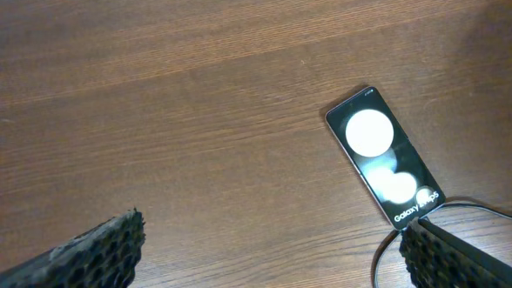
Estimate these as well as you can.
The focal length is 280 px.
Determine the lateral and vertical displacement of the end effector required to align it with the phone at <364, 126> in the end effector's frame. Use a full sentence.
To line the gripper up with the phone at <364, 126> in its own frame, it should move 4.0 inches right and 2.8 inches down.

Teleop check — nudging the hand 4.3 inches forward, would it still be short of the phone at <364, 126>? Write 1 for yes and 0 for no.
1

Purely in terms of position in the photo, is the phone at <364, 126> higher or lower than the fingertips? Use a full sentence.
In the photo, the phone at <364, 126> appears higher than the fingertips.

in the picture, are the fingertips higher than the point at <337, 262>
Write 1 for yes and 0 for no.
1.

